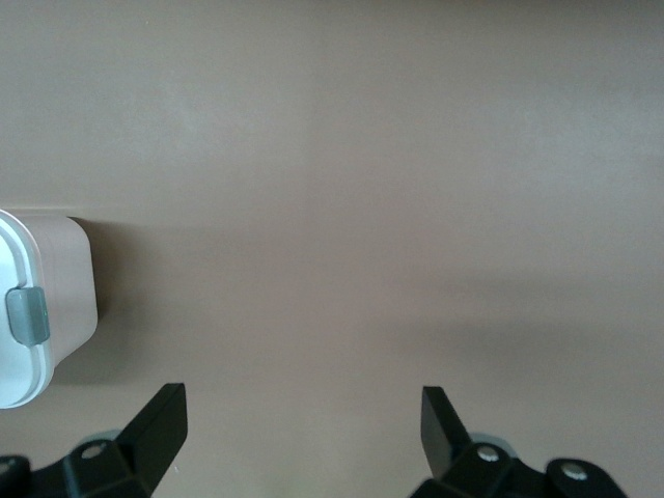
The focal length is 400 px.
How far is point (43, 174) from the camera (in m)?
0.57
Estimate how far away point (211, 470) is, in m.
0.65
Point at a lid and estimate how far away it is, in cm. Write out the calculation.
Location: (26, 365)
Endpoints: (26, 228), (26, 402)
Span in the image = 402 − 228 = 174 px
Physical span ≈ 20.5 cm
Depth = focal length × physical span ÷ span in the image = 400 × 20.5 ÷ 174 = 47.1 cm
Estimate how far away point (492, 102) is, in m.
0.54
